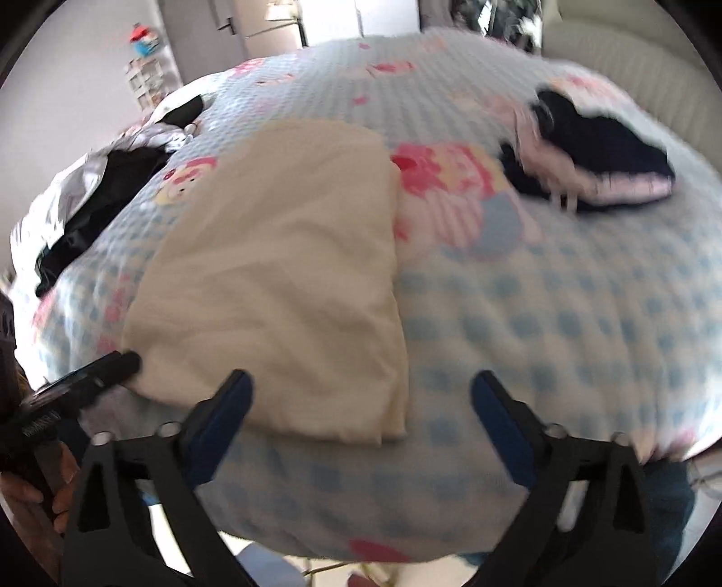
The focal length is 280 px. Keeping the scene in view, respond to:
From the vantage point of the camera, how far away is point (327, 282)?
13.7 centimetres

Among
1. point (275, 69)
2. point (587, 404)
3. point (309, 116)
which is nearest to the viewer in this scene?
point (587, 404)

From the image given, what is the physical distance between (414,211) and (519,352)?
12.0 centimetres

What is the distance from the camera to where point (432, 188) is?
0.20 m

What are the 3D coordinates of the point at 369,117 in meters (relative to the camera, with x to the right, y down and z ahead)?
(0.013, -0.229, 0.309)

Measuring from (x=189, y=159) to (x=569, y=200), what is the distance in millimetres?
517

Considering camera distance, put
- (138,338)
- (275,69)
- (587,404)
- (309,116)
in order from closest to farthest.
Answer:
1. (587,404)
2. (138,338)
3. (309,116)
4. (275,69)

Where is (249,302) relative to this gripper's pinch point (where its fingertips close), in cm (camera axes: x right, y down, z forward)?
(-5.8, -3.2, 0.8)

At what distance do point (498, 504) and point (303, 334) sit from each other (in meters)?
0.13

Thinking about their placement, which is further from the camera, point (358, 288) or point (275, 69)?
point (275, 69)

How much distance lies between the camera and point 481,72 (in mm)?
365

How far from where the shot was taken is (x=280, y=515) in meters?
0.10

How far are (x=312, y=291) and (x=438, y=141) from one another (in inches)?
8.86

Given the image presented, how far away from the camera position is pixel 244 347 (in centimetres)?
12.7

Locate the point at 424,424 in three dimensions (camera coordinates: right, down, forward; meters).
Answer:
(0.030, 0.060, 0.117)

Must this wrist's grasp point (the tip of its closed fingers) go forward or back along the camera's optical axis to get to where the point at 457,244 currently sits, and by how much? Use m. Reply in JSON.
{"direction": "forward", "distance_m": 0.037}

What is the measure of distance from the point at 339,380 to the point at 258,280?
0.07m

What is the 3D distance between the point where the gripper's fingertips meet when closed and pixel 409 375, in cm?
2.3

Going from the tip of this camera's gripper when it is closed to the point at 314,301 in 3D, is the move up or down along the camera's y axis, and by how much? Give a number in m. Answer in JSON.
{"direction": "up", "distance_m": 0.033}

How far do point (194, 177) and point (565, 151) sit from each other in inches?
17.03

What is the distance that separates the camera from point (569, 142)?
16.4 cm

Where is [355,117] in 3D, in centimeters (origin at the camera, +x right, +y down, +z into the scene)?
(-0.5, -23.4, 31.5)

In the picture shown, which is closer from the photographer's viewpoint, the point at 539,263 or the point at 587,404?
the point at 587,404

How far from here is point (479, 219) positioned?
6.88 inches

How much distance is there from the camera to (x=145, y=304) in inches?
5.58

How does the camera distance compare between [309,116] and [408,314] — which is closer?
[408,314]

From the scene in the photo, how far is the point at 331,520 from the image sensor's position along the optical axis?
10.1 centimetres
